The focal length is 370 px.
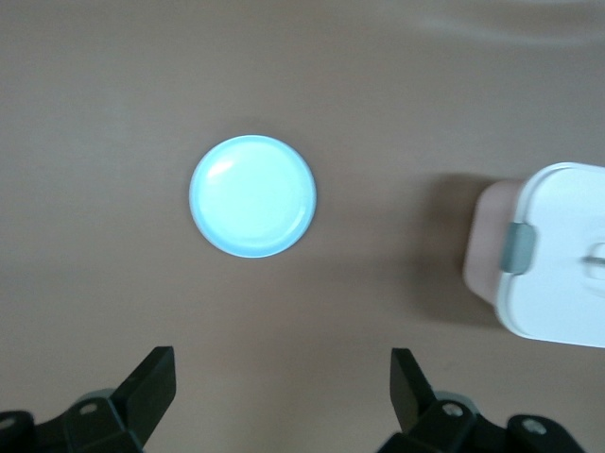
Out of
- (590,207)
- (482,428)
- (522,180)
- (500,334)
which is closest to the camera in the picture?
(482,428)

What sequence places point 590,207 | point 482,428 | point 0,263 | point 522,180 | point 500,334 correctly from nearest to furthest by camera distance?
point 482,428, point 590,207, point 522,180, point 0,263, point 500,334

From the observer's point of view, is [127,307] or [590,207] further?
[127,307]

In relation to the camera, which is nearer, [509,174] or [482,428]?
[482,428]

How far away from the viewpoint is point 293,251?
0.594 m

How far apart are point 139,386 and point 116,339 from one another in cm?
53.8

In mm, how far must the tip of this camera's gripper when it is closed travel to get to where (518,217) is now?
420

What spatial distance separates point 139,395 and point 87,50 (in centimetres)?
57.1

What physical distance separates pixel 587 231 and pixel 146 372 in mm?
550

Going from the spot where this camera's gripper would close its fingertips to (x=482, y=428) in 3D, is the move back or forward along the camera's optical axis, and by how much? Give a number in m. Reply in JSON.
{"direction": "back", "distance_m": 0.062}

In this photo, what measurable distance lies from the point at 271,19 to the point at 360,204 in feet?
1.020

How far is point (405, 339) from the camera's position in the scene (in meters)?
0.636

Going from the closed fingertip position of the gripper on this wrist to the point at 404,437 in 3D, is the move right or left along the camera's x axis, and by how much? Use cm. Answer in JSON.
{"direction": "right", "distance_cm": 3.4}

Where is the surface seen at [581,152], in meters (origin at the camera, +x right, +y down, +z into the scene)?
(0.476, -0.135, 0.625)

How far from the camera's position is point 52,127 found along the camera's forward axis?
1.737ft

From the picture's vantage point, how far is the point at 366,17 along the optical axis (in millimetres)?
556

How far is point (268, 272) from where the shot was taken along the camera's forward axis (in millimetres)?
594

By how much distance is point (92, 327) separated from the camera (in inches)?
22.63

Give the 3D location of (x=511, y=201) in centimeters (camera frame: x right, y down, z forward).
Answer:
(27.9, -3.9, 49.1)

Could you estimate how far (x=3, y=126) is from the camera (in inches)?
20.56

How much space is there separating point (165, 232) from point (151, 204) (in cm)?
4.8

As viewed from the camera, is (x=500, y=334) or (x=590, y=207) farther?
(x=500, y=334)

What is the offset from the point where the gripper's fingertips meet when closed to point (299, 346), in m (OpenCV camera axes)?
(0.000, 0.134, 0.453)

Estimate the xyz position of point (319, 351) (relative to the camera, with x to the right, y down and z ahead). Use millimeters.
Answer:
(25, 206, 622)

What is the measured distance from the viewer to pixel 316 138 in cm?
57.3

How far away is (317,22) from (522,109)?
36.5cm

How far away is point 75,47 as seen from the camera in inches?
20.41
